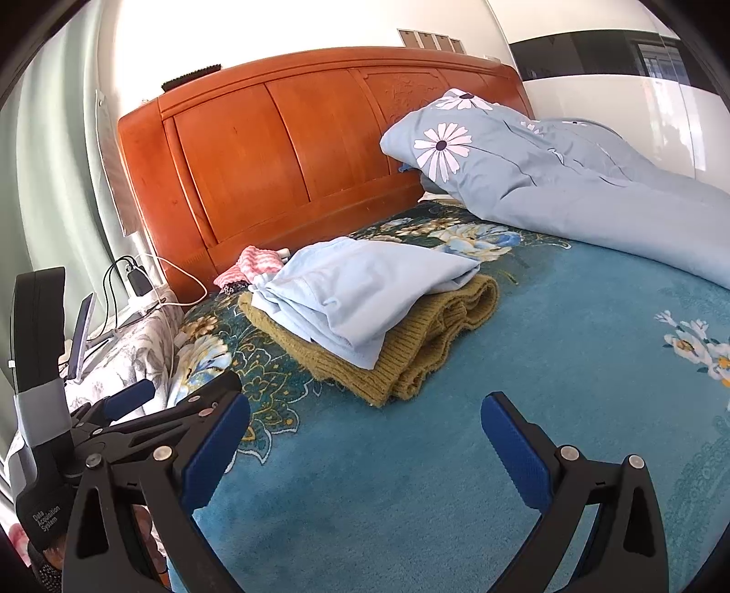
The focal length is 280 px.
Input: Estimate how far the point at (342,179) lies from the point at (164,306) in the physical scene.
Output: Straight-line distance, the point at (164,306) to the point at (342,179): 54.5 centimeters.
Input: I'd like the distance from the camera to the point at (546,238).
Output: The z-distance from the camera to the point at (546,238) is 41.2 centimeters.
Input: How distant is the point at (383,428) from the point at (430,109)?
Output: The 3D distance between the point at (430,109) and the point at (383,428) comes to 78.6 centimeters.
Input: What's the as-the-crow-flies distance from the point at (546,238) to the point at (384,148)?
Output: distance from the point at (546,238) to the point at (384,148) is roughly 46.9 centimeters
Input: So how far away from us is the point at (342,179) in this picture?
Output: In this image, the depth of the point at (342,179) is roughly 70.0 centimeters.
